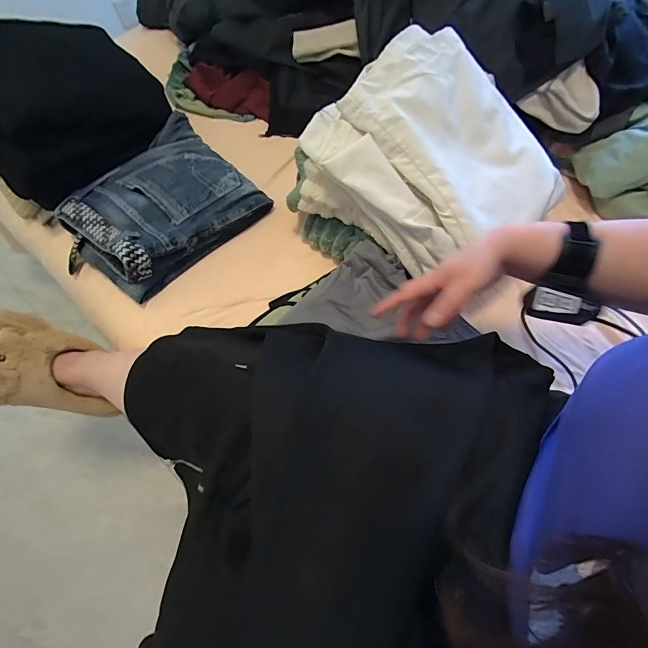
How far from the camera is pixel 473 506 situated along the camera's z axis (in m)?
0.303

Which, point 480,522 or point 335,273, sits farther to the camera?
point 335,273

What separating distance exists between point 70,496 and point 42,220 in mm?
702

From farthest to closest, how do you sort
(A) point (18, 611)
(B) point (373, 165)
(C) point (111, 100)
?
(A) point (18, 611)
(C) point (111, 100)
(B) point (373, 165)

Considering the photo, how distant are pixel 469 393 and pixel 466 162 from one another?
358 mm

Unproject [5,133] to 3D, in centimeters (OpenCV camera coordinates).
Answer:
(-51.4, -30.8, 57.8)

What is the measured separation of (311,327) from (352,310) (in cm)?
10.9

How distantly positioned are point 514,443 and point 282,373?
232mm

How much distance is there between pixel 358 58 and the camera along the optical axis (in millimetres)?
734

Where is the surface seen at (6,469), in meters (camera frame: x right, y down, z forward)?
(-0.865, 0.397, 0.975)

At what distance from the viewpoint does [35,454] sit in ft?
3.248

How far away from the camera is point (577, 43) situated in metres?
0.614

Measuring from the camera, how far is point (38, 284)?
4.169ft

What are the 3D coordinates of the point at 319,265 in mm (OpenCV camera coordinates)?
(-9, -107, 660)

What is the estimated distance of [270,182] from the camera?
0.765 m

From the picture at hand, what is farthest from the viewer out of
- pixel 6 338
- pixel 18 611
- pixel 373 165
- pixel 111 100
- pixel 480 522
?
pixel 18 611

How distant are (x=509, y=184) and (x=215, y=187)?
0.505 meters

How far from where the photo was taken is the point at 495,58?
25.11 inches

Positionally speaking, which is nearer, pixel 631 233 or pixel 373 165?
pixel 631 233

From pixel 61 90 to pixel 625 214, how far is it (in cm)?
104.6

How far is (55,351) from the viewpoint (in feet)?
1.960

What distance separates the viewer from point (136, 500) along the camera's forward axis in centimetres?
92.1
